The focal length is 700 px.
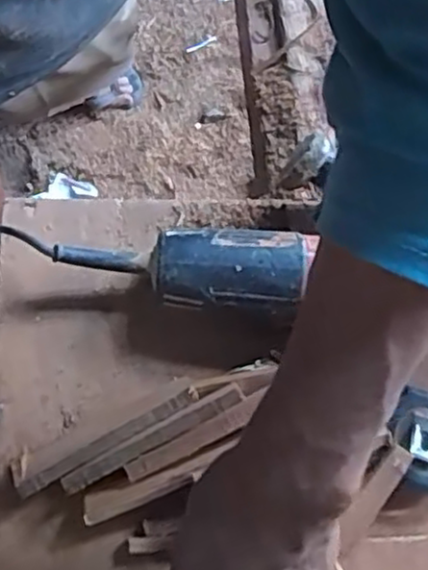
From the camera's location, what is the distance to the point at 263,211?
1.848 feet

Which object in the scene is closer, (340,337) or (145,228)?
(340,337)

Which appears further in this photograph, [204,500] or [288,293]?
[288,293]

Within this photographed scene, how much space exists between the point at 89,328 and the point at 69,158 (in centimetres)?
83.6

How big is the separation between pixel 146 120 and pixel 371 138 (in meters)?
1.095

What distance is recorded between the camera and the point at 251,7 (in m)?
0.640

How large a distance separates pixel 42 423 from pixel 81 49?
0.324 meters

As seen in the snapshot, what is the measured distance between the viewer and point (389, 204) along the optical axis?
0.292 metres

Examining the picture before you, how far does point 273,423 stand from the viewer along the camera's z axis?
1.161ft

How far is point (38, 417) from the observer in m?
0.490

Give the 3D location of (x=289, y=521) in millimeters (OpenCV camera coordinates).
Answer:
(34, 109, 357)

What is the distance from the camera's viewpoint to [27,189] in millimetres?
1261

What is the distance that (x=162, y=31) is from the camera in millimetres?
1400

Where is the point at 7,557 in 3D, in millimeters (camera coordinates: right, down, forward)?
(-132, 170, 465)

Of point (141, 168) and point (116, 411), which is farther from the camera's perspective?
point (141, 168)

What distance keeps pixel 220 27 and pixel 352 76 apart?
1.222m

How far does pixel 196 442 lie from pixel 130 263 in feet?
0.416

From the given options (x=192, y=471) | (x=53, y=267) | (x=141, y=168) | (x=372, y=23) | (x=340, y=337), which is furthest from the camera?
(x=141, y=168)

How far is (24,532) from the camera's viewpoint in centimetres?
47.2

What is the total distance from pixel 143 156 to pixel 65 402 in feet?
2.851

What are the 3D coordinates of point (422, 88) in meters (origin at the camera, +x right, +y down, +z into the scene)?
(0.080, -0.076, 0.271)

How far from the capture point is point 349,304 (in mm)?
329

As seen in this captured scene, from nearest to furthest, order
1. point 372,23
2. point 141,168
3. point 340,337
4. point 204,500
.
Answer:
point 372,23
point 340,337
point 204,500
point 141,168
